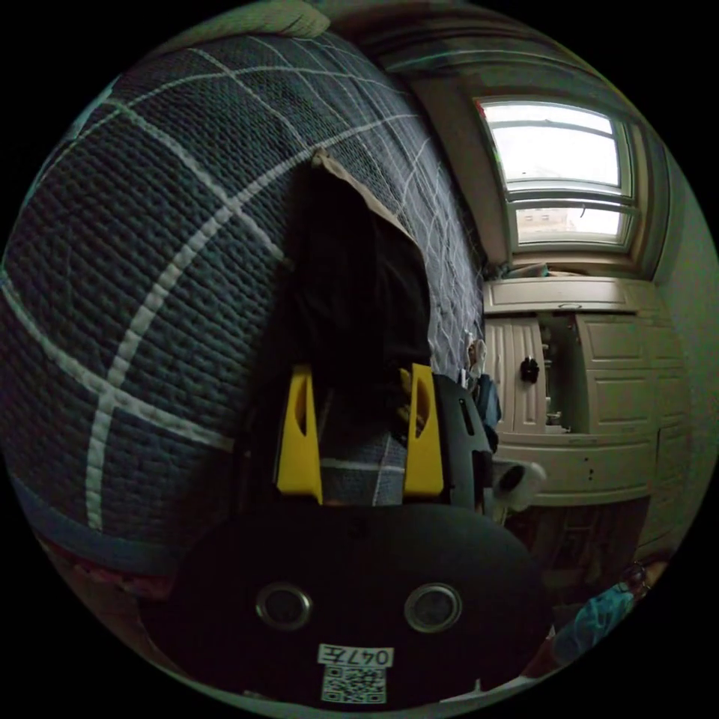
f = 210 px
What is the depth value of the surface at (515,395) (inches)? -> 62.8 in
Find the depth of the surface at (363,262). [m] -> 0.247 m
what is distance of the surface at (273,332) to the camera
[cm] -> 19.6 cm
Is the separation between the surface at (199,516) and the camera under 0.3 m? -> Yes
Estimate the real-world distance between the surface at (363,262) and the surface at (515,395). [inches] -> 77.1 in
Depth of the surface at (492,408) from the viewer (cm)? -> 98.8 cm
